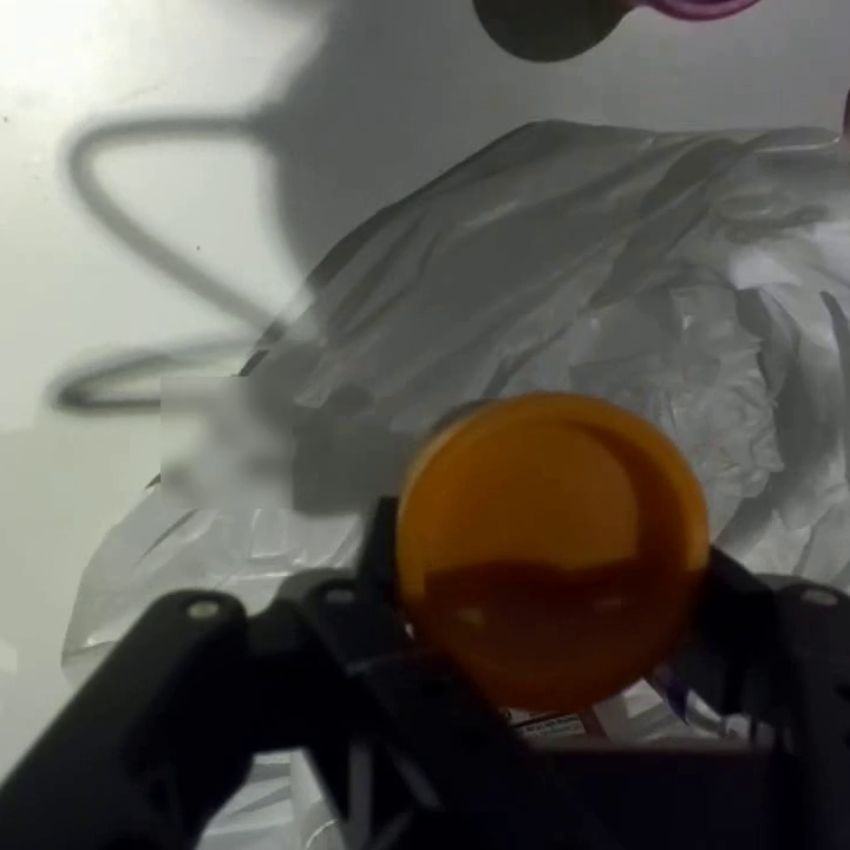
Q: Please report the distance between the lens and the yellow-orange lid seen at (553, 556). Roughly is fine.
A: The camera is 14 cm from the yellow-orange lid seen at (553, 556).
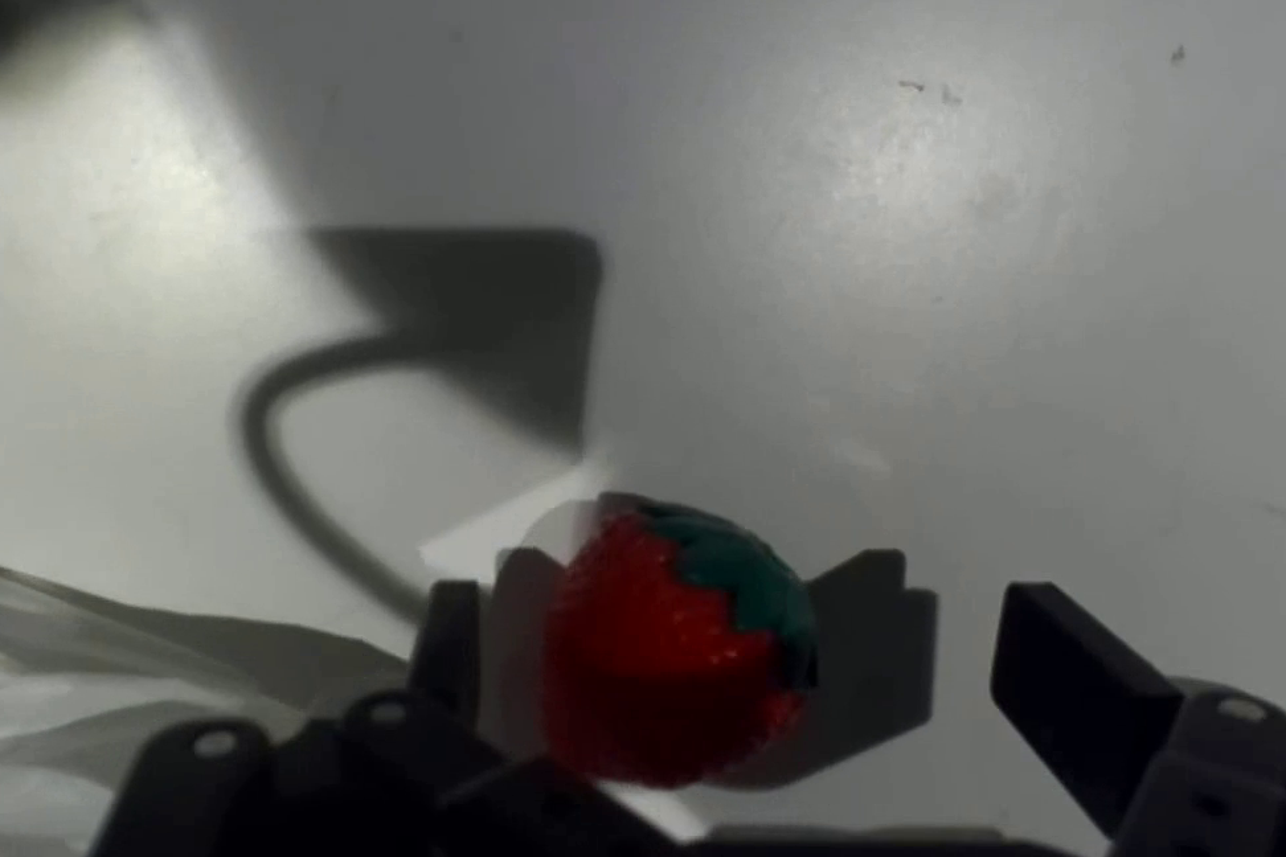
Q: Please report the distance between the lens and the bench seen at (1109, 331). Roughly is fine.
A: The camera is 18 cm from the bench seen at (1109, 331).
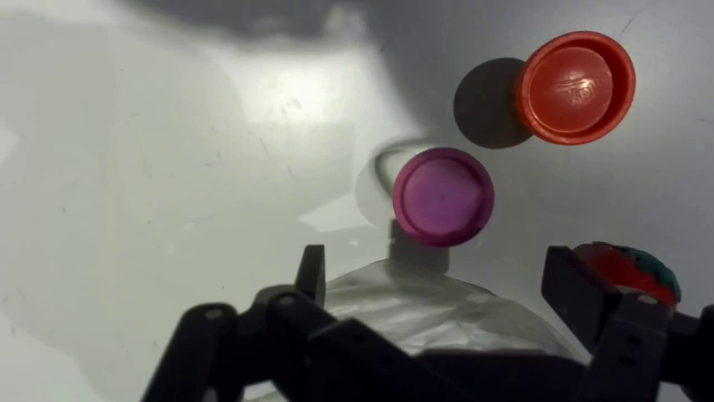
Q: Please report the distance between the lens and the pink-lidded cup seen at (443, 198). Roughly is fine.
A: The camera is 21 cm from the pink-lidded cup seen at (443, 198).
